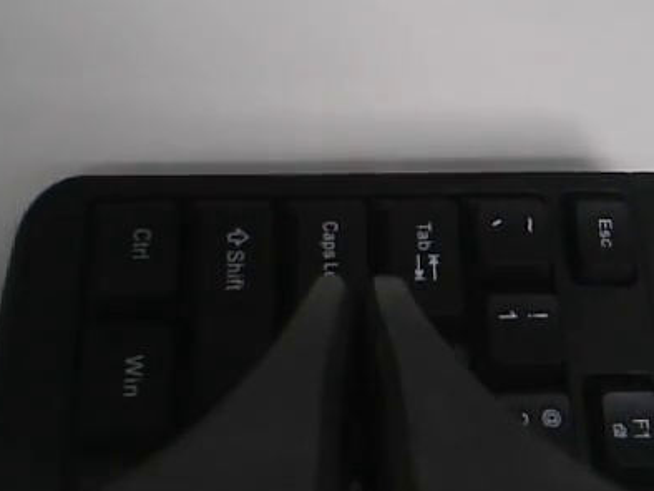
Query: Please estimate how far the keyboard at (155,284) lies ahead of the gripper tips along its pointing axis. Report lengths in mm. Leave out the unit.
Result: 40
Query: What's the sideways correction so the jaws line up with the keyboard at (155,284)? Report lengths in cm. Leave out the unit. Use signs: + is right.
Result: -3.9
